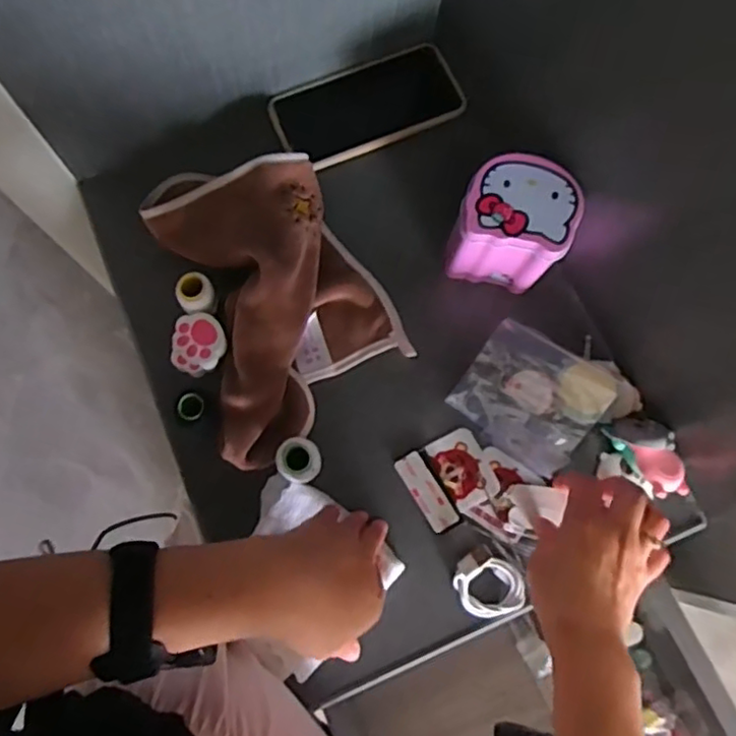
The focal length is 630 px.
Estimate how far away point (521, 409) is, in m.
0.48
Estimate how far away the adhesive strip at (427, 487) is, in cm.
49.2
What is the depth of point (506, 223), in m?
0.46
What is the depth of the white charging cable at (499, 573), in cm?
46.3
